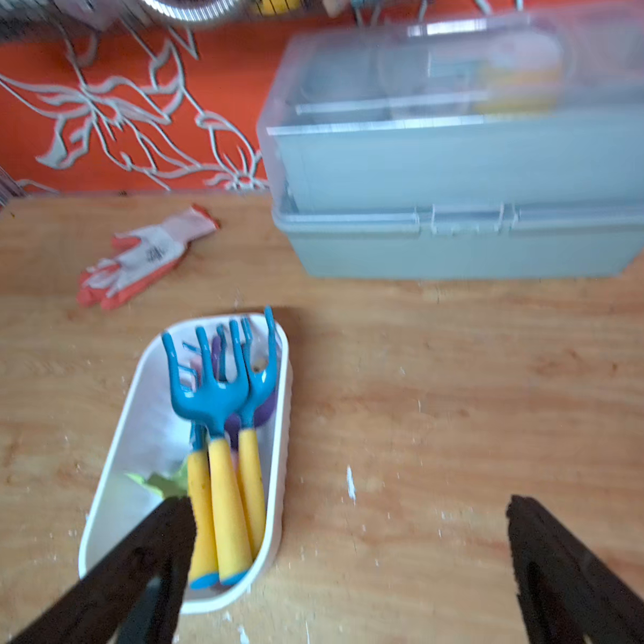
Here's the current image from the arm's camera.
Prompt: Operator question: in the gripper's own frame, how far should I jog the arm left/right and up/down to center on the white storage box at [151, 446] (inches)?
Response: The alignment correction needed for the white storage box at [151, 446] in the gripper's frame is 8.7 inches to the left and 7.7 inches down.

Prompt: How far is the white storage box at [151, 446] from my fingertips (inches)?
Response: The distance separating the white storage box at [151, 446] from the fingertips is 14.5 inches.

